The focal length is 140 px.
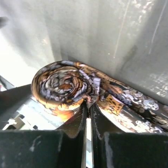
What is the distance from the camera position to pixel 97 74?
0.13 m

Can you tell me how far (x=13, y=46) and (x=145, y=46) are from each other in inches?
7.79

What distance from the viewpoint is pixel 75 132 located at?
70 mm

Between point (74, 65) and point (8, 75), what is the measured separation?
0.31 metres

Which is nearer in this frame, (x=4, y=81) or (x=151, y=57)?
(x=151, y=57)

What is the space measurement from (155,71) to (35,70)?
18.8 centimetres

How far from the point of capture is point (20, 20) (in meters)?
0.15

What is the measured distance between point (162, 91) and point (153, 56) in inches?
1.21

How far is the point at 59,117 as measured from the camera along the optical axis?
5.35 inches

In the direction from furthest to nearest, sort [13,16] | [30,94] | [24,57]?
[24,57]
[30,94]
[13,16]

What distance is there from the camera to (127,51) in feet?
0.31

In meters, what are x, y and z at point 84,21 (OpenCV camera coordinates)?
(0.000, -0.046, 0.100)

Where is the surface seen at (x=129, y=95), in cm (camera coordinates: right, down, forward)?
(4.1, 1.0, 12.0)

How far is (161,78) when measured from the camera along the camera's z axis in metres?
0.09

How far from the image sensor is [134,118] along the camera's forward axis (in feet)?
0.43

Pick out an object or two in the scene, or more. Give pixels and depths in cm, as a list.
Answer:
- coil [63, 85]: 13.1 cm

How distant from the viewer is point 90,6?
8.9 centimetres

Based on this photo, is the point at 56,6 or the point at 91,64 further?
the point at 91,64
